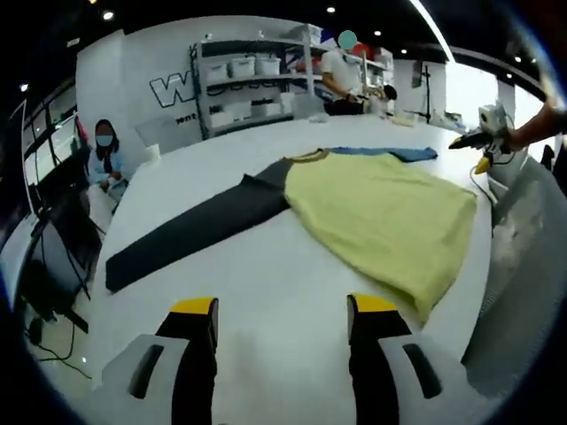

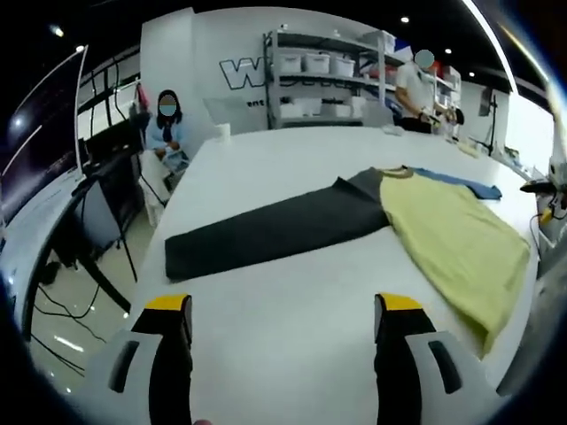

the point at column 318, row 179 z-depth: 38.0 centimeters
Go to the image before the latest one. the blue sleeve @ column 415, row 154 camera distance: 48.0 centimeters
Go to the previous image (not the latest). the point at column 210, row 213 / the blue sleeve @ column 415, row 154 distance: 59.8 centimeters
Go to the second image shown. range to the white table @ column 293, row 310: 15.5 centimeters
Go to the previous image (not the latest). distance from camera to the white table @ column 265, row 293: 16.8 centimeters
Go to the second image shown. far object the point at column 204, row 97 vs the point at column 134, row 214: The point at column 204, row 97
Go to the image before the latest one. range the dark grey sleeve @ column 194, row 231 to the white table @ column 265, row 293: 15.2 centimeters
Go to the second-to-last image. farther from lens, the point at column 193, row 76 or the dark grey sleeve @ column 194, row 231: The point at column 193, row 76
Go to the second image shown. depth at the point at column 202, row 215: 29.0 centimeters
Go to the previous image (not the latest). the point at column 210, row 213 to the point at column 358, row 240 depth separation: 8.4 centimeters
